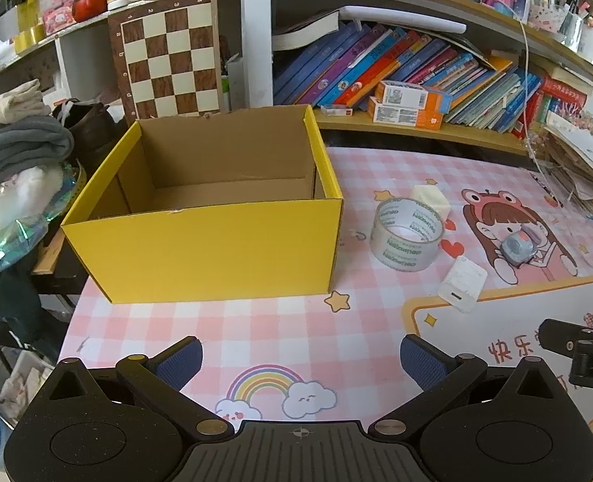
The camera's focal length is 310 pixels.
How far off is the point at column 174, row 276 from whoever took this picture?
a) 1087 millimetres
b) 677 millimetres
c) 263 millimetres
d) 422 millimetres
Answer:
c
What distance separates the point at column 114, row 44 from the camera?
a) 415 millimetres
b) 292 millimetres
c) 205 millimetres
Answer:
b
How far is the point at column 139, row 380 from the point at column 174, row 276?
a) 99 millimetres
b) 399 millimetres
c) 199 millimetres
Answer:
c
I want to know how far the point at column 114, row 44 is from the point at column 529, row 122.
a) 1621 millimetres
b) 5674 millimetres
c) 867 millimetres
d) 3033 millimetres
Answer:
c
What is the true 3D distance from the point at column 358, row 286 to the point at column 409, row 158?
a) 325 millimetres
b) 555 millimetres
Answer:
a
What is the depth value of the point at column 409, row 158?
a) 1989 millimetres
b) 521 millimetres
c) 3884 millimetres
d) 1018 millimetres
Answer:
b
Say which is more distant from the camera: the point at column 426, row 78 or the point at column 139, row 380.
a) the point at column 139, row 380
b) the point at column 426, row 78
Answer:
b
I want to know how far the point at column 358, row 286 is from the camera.
a) 589 millimetres
b) 310 millimetres
c) 163 millimetres
d) 1117 millimetres
Answer:
b
